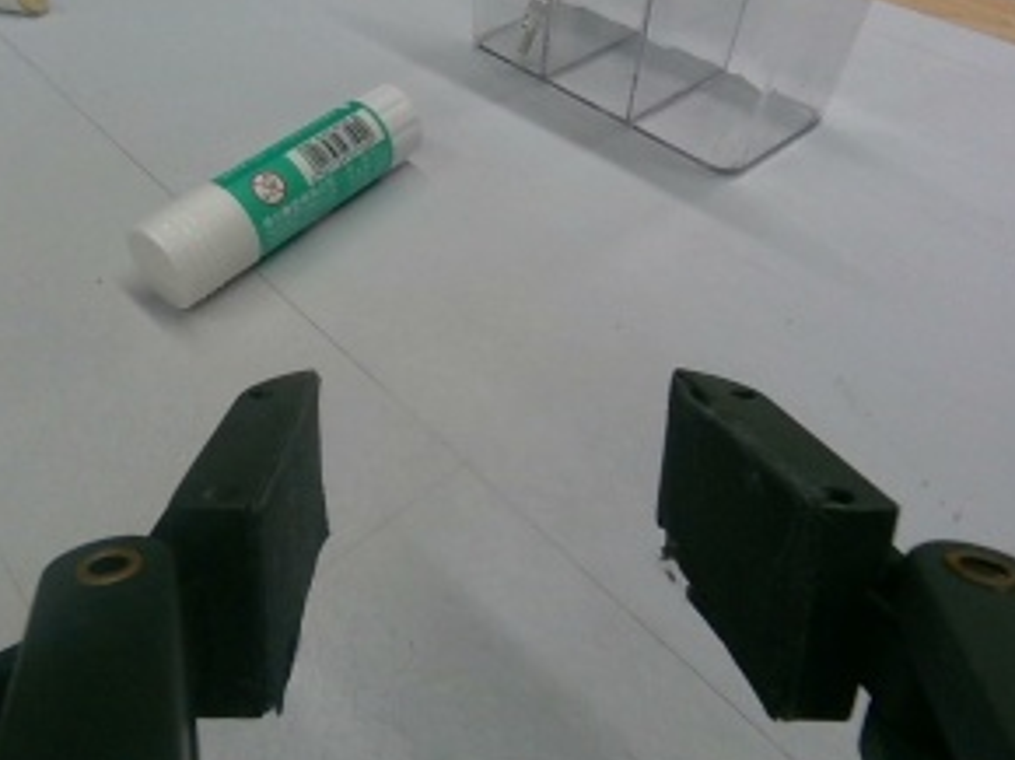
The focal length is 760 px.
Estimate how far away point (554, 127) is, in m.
0.268
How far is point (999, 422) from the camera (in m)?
0.182
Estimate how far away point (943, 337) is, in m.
0.199
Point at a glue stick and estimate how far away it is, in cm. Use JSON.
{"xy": [232, 222], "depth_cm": 20.4}
